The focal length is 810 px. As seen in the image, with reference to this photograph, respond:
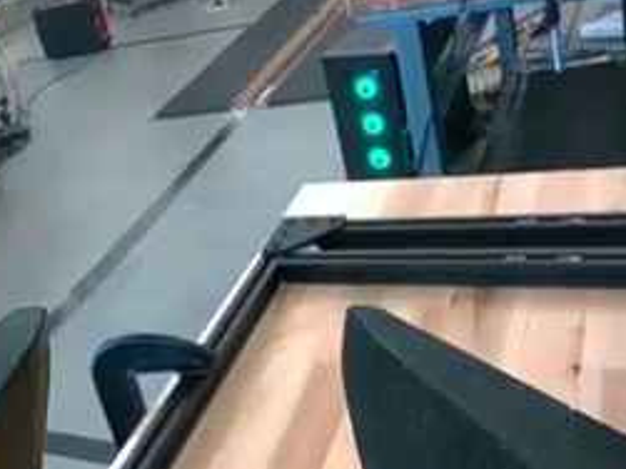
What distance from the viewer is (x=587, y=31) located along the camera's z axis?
3.00 m

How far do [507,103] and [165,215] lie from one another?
1211mm

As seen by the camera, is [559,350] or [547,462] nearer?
[547,462]

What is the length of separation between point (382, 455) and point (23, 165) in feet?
12.76

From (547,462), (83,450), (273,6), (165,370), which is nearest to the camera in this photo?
(547,462)

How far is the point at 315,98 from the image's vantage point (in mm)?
3681

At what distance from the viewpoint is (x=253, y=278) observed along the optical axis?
69.1 cm

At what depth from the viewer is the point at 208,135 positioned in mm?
3566

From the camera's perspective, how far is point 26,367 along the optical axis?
83 mm

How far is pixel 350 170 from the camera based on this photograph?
266.7 cm

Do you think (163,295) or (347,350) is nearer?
(347,350)

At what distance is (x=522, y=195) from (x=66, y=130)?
142.36 inches

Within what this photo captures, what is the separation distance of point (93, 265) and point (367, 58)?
113.0 cm

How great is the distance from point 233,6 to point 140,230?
294.3 centimetres

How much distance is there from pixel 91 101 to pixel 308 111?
1524mm

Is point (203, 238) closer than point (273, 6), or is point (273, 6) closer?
point (203, 238)

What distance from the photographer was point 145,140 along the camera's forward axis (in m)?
3.67

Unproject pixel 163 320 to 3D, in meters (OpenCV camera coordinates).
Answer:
(-0.438, 0.250, 2.325)

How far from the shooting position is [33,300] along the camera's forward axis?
8.428 feet

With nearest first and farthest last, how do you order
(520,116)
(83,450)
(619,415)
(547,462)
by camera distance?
(547,462) → (619,415) → (83,450) → (520,116)

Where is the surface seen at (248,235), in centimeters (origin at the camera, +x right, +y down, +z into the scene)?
(-22.2, 0.3, 267.5)

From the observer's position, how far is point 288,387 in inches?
23.09

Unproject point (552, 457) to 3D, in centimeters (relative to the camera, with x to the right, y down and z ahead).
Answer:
(1.9, 1.8, 7.3)
